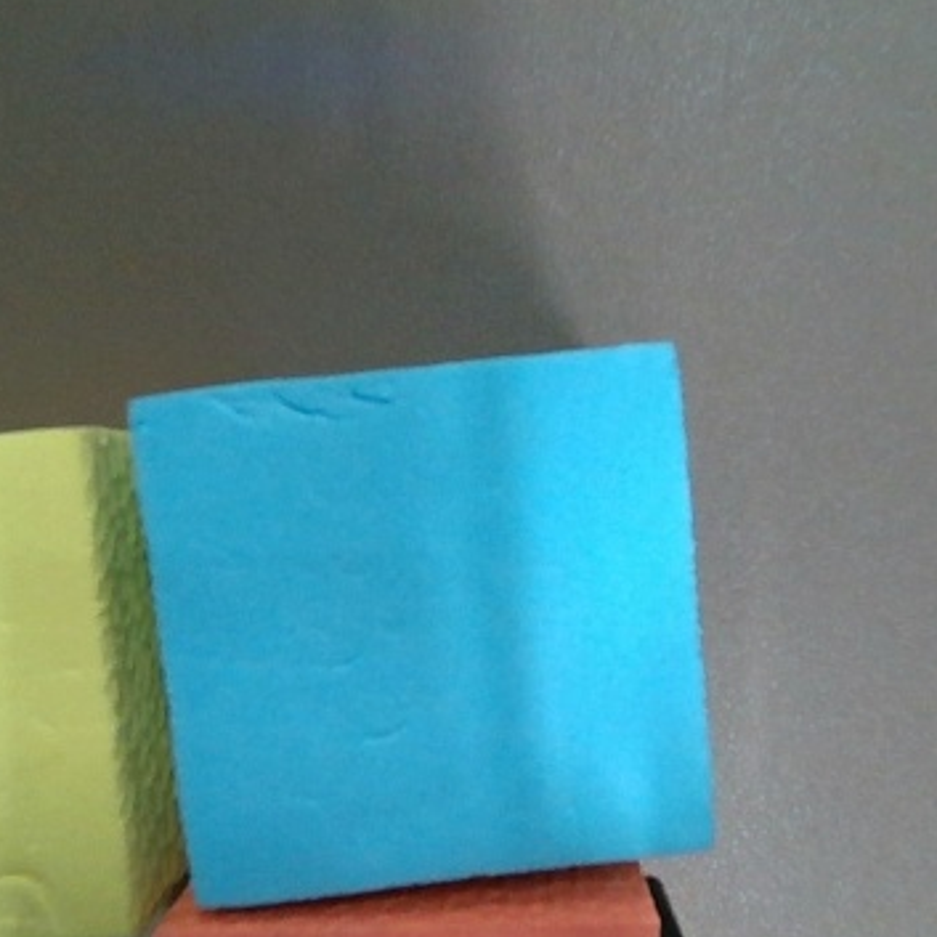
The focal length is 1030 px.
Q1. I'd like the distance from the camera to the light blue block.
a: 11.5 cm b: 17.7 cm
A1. a

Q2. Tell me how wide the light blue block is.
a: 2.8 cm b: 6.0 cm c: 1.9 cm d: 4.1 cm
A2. b

